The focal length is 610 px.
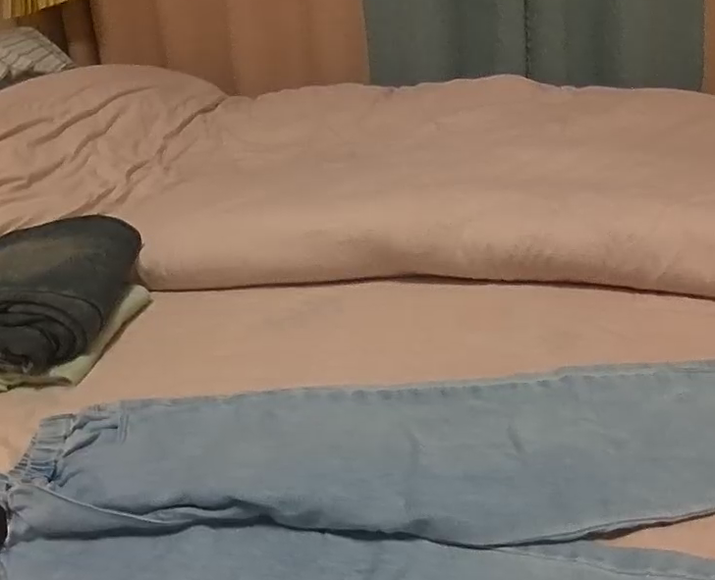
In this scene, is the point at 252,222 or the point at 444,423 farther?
the point at 252,222

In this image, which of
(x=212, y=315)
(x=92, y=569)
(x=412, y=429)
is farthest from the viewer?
(x=212, y=315)

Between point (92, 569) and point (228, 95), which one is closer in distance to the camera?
point (92, 569)

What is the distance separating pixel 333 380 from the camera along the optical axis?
490 mm

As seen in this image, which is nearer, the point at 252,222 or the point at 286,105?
the point at 252,222

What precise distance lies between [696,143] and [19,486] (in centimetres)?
90.1

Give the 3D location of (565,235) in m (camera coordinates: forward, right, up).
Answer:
(0.555, 0.194, 0.058)

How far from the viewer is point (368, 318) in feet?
1.891

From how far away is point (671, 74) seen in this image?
3.576 feet

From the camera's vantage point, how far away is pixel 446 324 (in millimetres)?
546

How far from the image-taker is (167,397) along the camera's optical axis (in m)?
0.505

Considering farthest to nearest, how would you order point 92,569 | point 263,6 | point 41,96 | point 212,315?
point 263,6
point 41,96
point 212,315
point 92,569

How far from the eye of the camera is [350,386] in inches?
18.41

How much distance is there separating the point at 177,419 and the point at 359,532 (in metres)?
0.195

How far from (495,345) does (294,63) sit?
3.356 feet

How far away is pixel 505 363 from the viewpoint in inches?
18.66

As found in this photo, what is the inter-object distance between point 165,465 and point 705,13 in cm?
128.8

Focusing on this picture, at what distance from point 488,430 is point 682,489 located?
13.0 centimetres

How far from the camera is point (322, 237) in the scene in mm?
634

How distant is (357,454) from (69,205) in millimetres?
722

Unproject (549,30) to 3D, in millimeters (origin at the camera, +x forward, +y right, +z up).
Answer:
(1114, 364, 546)

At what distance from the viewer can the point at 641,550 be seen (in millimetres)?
277

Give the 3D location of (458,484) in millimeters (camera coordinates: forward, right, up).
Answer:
(331, 58, -111)
